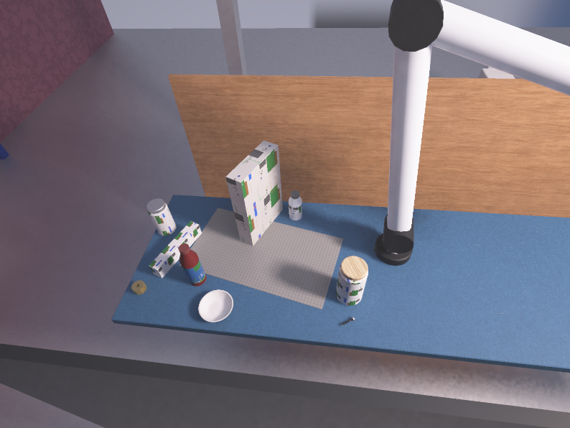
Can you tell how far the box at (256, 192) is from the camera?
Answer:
Around 1.013 m.
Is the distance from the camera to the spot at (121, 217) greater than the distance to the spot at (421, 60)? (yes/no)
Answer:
Yes.
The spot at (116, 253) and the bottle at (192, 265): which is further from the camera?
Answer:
The spot at (116, 253) is further.
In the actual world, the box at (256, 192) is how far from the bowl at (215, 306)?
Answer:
Just about 0.364 m.
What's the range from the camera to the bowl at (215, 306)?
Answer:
Somewhere near 0.985 m.
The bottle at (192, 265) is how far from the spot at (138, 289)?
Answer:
I get 0.208 m.
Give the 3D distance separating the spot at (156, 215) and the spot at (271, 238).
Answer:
It comes to 0.392 m.
